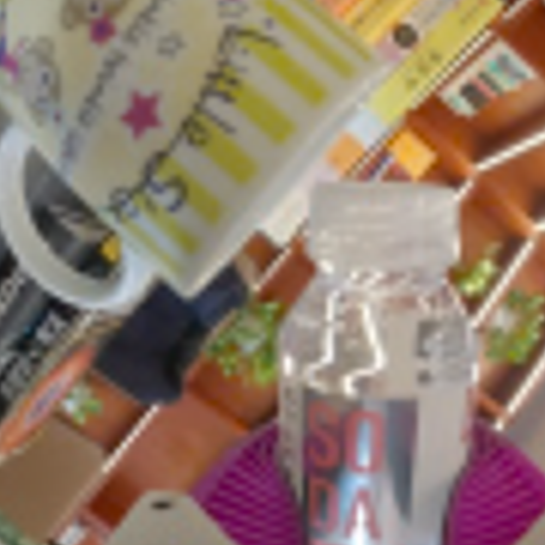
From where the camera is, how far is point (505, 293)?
2280mm

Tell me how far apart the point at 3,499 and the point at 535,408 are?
228.9 centimetres

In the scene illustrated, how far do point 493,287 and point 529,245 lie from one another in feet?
0.878

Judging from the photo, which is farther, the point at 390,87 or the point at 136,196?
the point at 390,87

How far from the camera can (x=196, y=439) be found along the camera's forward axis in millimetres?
2338

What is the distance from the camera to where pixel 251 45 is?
0.095 meters

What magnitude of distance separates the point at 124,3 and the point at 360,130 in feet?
0.708

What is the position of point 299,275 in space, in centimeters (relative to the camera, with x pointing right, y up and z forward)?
(11.8, -1.5, 236.1)

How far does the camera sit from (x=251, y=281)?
101.8cm

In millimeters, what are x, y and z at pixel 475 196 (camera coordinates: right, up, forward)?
(967, 353, 2389)

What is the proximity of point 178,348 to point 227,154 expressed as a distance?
35.62 inches

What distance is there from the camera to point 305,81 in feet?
0.312

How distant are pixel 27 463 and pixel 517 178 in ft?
7.935

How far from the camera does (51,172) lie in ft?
0.783

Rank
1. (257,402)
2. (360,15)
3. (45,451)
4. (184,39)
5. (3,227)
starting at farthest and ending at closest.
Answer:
(257,402) > (45,451) > (360,15) > (3,227) > (184,39)

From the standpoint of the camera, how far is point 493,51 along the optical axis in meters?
1.680

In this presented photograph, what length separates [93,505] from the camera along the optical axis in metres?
2.299

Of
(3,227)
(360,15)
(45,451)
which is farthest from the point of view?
(45,451)

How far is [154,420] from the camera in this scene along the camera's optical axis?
2.330m

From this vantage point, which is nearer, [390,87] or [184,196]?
[184,196]

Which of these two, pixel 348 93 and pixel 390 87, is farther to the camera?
pixel 390 87

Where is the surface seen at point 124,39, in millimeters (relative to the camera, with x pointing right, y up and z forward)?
(-31, 44, 94)

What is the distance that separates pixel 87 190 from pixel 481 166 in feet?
7.784
